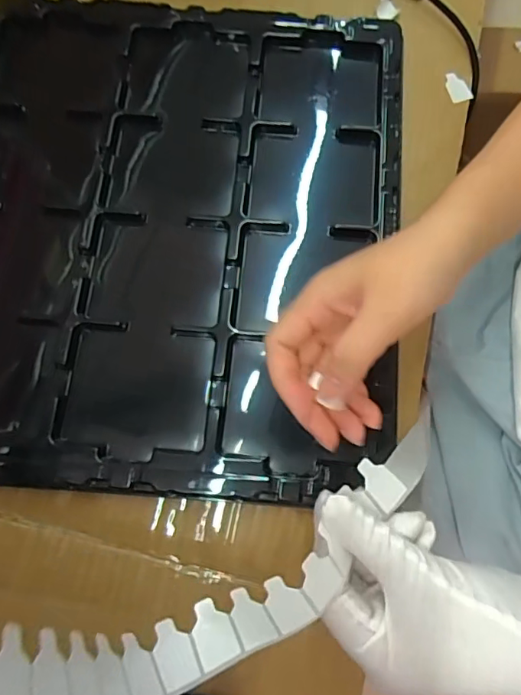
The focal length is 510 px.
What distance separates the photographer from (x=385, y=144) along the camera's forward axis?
0.357m

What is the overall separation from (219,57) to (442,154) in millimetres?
203

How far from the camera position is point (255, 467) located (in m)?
0.329

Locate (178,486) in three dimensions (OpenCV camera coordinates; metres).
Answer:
(-0.050, 0.085, 0.331)

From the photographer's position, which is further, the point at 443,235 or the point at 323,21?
the point at 323,21

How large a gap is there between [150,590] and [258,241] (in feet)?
0.790

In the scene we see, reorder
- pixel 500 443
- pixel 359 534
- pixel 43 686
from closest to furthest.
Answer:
1. pixel 43 686
2. pixel 359 534
3. pixel 500 443

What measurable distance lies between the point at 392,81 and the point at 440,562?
0.337m

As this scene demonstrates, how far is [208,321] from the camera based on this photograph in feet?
1.165

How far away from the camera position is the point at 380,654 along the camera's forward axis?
25.3cm

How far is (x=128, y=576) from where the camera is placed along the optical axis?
346 mm

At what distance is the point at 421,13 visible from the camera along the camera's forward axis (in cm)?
40.0

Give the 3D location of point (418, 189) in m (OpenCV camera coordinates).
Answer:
(0.128, -0.128, 0.387)

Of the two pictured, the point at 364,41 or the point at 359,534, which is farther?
the point at 364,41

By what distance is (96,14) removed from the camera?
418mm

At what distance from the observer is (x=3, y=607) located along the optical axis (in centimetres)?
35.0

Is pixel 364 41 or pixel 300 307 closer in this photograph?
pixel 300 307

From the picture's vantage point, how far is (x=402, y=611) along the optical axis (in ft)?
0.802

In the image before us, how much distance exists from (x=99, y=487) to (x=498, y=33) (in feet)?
3.138

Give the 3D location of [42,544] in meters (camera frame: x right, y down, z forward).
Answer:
(-0.139, 0.125, 0.355)

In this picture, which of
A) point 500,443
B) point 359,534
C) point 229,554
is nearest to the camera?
point 359,534

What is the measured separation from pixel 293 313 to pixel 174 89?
0.778 ft

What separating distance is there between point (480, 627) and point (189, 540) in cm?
17.8
